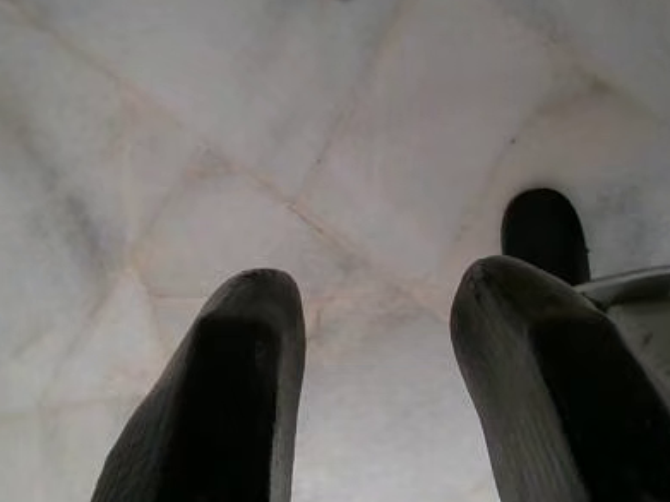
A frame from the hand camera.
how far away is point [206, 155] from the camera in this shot Around 69.0 centimeters.
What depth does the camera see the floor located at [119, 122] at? Estimated at 70.5 centimeters.
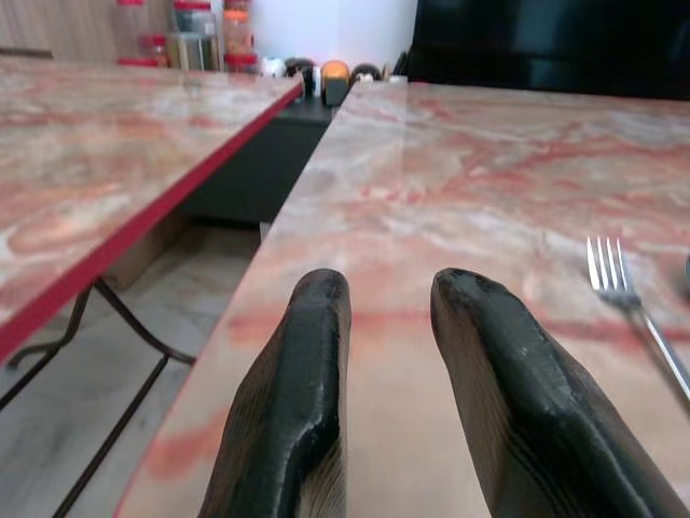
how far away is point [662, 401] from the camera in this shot Around 17.8 centimeters.
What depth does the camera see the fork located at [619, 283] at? Estimated at 24.8 centimeters.
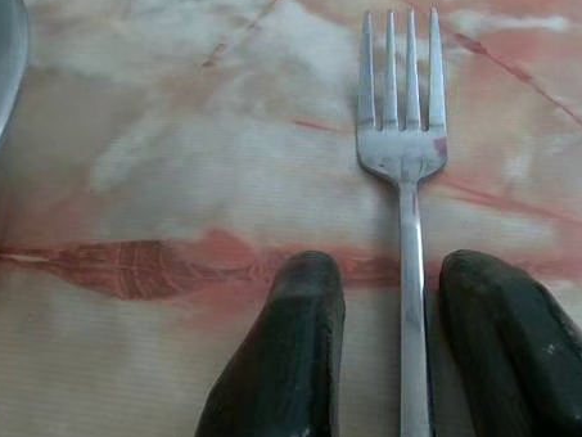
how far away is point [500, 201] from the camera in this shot Around 12.3 centimeters.
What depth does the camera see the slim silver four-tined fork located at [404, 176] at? Estimated at 13.5 centimeters.
